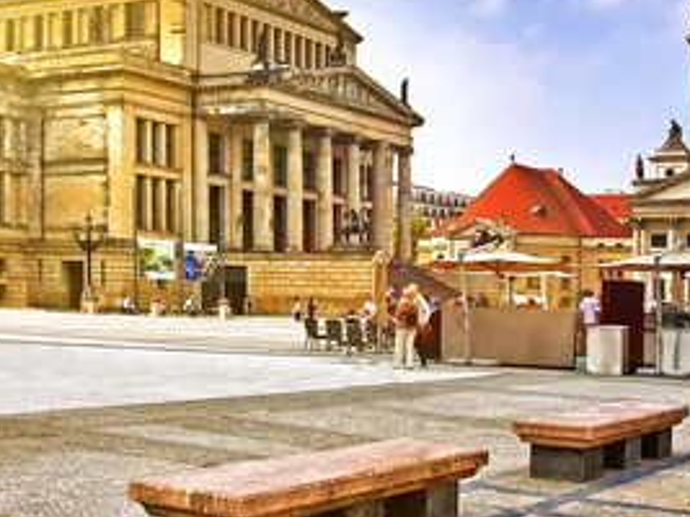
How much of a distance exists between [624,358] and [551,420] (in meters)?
16.1

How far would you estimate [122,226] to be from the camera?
7433 centimetres

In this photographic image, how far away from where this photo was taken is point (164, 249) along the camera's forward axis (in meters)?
74.5

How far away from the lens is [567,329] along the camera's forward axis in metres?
27.9

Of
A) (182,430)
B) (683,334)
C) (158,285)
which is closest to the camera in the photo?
(182,430)

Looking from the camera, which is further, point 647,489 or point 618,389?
point 618,389

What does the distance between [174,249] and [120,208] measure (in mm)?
3828

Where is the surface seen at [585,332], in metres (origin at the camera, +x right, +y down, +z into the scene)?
(4.91, 1.49, 29.18)

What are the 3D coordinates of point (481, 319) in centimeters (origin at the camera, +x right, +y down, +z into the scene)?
(277, 122, 2886)

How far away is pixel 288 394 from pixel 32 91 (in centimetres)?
6217

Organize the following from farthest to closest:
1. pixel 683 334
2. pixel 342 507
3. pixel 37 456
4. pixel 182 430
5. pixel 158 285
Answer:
pixel 158 285
pixel 683 334
pixel 182 430
pixel 37 456
pixel 342 507

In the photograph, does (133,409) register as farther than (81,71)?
No

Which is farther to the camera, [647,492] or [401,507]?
[647,492]

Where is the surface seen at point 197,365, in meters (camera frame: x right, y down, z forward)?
(-2.56, 1.86, 24.59)

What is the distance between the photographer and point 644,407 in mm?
12301

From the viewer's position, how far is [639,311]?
27.3 metres

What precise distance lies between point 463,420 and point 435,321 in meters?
14.0

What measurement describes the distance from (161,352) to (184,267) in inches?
1861

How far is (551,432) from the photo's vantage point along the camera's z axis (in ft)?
34.6

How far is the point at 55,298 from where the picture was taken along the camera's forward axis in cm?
7366

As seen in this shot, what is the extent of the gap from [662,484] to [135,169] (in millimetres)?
66990

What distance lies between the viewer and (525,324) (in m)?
28.3

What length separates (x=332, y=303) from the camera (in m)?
76.8
